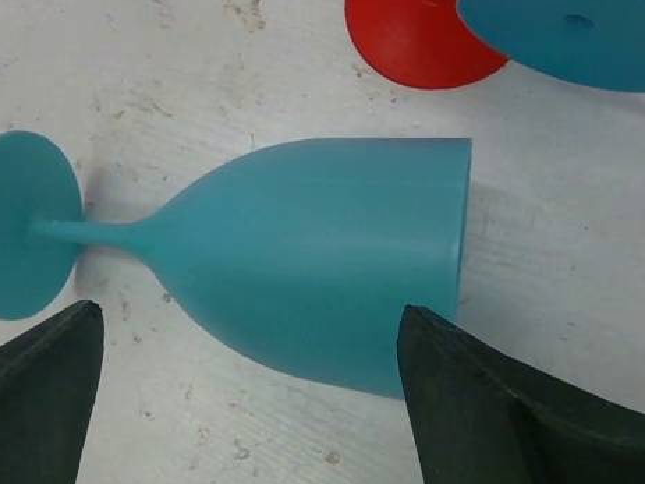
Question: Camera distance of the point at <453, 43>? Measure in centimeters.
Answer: Around 24cm

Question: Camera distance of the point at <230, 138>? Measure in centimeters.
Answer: Around 25cm

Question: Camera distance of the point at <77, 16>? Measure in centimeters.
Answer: Around 28cm

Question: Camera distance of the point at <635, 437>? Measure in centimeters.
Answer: Around 7cm

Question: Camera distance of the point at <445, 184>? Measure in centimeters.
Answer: Around 16cm

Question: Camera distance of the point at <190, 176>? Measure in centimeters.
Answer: Around 26cm

